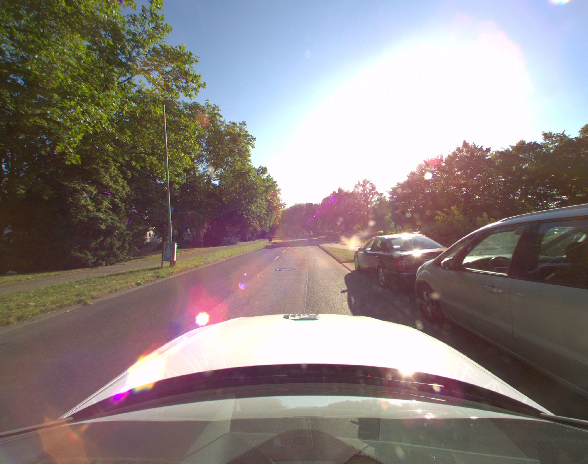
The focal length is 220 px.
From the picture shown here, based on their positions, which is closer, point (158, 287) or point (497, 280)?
point (497, 280)

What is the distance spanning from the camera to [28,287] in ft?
26.3

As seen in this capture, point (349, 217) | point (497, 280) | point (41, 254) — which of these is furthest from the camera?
point (349, 217)

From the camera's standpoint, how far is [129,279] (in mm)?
8052

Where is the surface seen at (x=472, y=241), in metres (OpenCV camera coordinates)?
(2.24, 0.14, 2.82)

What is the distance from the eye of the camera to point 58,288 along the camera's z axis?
682 centimetres

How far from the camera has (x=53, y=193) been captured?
11218 millimetres

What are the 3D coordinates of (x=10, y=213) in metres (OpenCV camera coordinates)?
(-16.23, -0.93, 12.40)

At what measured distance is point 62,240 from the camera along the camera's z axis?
12195 millimetres

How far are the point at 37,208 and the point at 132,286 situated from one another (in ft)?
37.4

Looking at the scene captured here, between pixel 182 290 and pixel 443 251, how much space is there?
6.69m

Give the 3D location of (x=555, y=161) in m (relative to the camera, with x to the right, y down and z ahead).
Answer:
(27.74, -7.34, 23.67)

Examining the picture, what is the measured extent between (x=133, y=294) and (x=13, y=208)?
1296 cm

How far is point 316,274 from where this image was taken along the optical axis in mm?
8567

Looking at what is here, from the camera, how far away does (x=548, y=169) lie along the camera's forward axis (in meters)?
22.1

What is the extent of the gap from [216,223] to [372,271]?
31.6 meters

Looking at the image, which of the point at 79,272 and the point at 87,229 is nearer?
the point at 79,272

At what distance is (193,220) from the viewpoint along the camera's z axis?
82.3ft

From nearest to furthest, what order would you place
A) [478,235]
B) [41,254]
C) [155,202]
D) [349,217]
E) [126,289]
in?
[478,235], [126,289], [41,254], [155,202], [349,217]

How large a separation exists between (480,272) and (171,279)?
376 inches

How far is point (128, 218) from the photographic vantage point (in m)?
16.9

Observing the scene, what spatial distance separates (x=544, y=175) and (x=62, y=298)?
36824 mm

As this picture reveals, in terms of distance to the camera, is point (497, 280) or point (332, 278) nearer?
point (497, 280)
